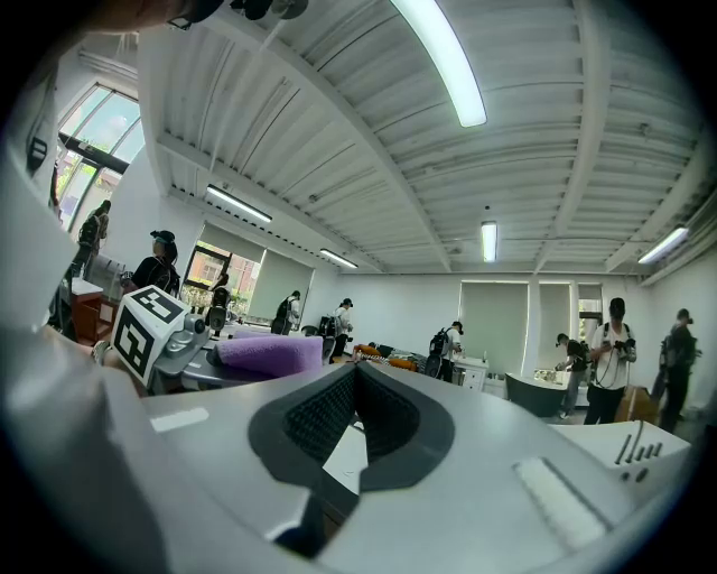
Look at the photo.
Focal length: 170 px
Distance from the surface at (331, 255) to the surface at (440, 358) in cm? A rough figure will do. They're about 305cm apart.
I'm trying to figure out if the surface at (331, 255) or the surface at (462, 183) is closer to the camera. Which? It's the surface at (462, 183).
Estimate depth: the surface at (440, 358). [cm] A rough figure will do. I'd estimate 256cm.
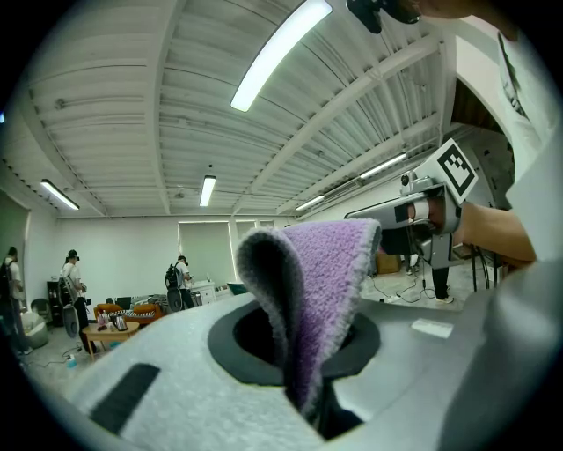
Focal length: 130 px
Distance from the surface at (203, 217) to the surface at (343, 158) in cm? A rough figure will do. They're about 425cm apart.
I'm trying to figure out if the surface at (343, 158) or the surface at (203, 217) is closer to the camera. Which? It's the surface at (343, 158).
Estimate depth: the surface at (354, 146). [cm] A rough figure will do. I'd estimate 239cm.
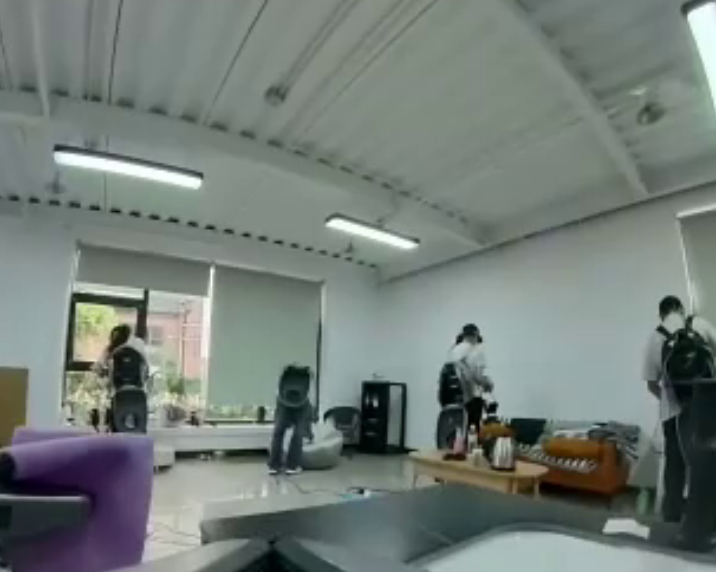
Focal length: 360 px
Distance from the surface at (296, 164) to the surface at (235, 438) in cm? A rough figure will do. They're about 326cm apart.
I'm trying to figure out if the surface at (341, 34) or the surface at (147, 171) is closer to the camera. Which? It's the surface at (341, 34).
Estimate depth: the surface at (516, 190). [cm] A rough figure will do. I'd estimate 369cm.
